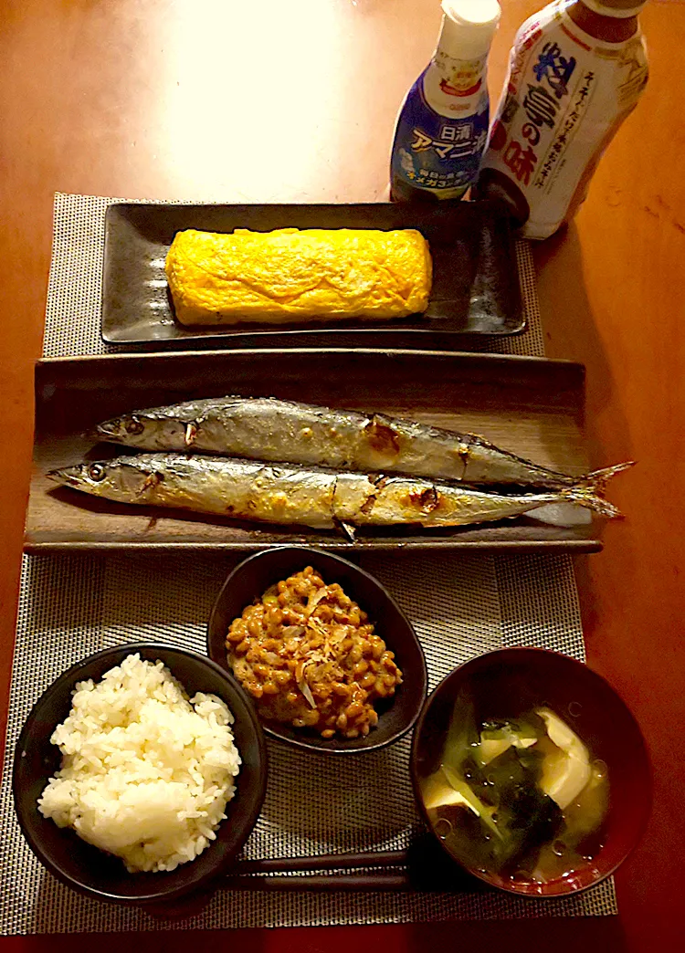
Tell me how wide the black bowl of natto near (377, 612) is. Use a full sentence.
To grasp the black bowl of natto near (377, 612), the gripper must open about 0.116 m.
Which of the black bowl of white rice near (141, 774) and the rolled omelette is at the greater distance from the camera? Use a full sentence.
As for the black bowl of white rice near (141, 774) and the rolled omelette, the farther away is the rolled omelette.
Which one is more in the foreground, the black rectangular plate or the black bowl of natto near (377, 612)? Use a full sentence.
In this photo, of the black rectangular plate and the black bowl of natto near (377, 612), the one closer to the camera is the black bowl of natto.
